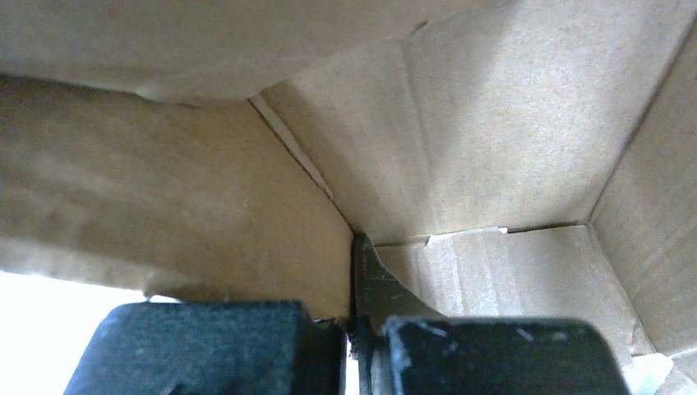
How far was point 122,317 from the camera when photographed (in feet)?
0.111

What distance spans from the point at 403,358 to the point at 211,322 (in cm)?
1.8

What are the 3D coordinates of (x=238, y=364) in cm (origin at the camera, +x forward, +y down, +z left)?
(3.1, 1.5, 1.0)

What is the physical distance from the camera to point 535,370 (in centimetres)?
3.0

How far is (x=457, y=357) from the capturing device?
31 millimetres

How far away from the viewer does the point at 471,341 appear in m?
0.032

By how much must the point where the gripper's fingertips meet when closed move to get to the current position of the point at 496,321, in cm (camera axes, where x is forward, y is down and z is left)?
(-11.6, -0.8, -1.4)

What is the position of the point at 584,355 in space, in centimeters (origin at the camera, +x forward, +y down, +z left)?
(3.1, 1.4, -2.0)

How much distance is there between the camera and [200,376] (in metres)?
0.030

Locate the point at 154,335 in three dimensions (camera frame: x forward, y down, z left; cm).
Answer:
(3.2, 1.3, 1.8)

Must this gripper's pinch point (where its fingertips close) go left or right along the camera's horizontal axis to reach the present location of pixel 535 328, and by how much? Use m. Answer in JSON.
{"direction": "right", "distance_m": 0.017}

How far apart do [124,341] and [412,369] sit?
26 mm

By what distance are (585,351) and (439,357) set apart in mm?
13

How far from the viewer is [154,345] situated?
3.2 centimetres

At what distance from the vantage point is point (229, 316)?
0.034m

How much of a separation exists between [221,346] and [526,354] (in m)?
0.027

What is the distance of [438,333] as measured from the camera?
0.033 metres

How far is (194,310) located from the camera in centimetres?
3.4

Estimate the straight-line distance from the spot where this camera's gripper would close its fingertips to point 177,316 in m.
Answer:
0.117
